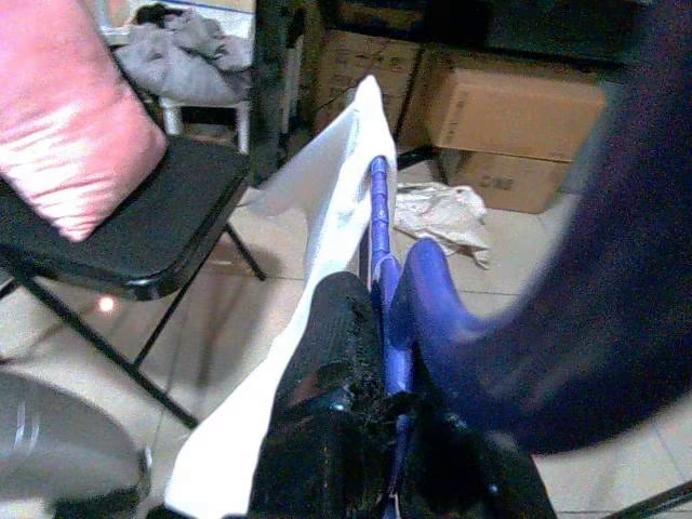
Looking through the camera, the point at (555, 370) is about 65mm away.
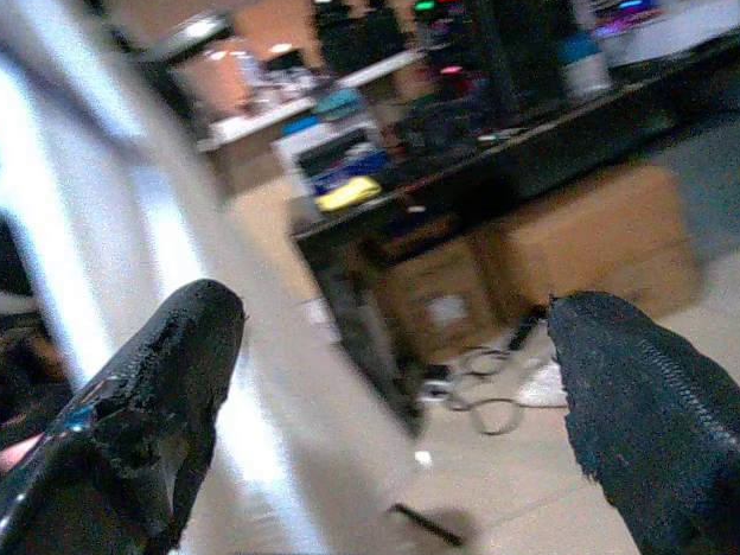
Looking through the camera, the point at (572, 391) is about 95mm away.
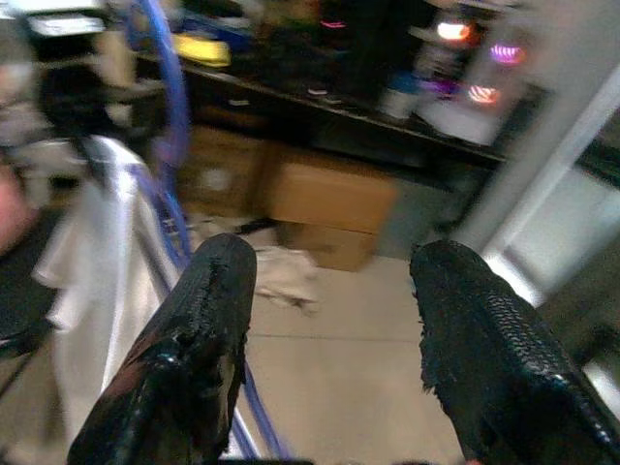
Looking through the camera, the point at (179, 288) is about 72mm away.
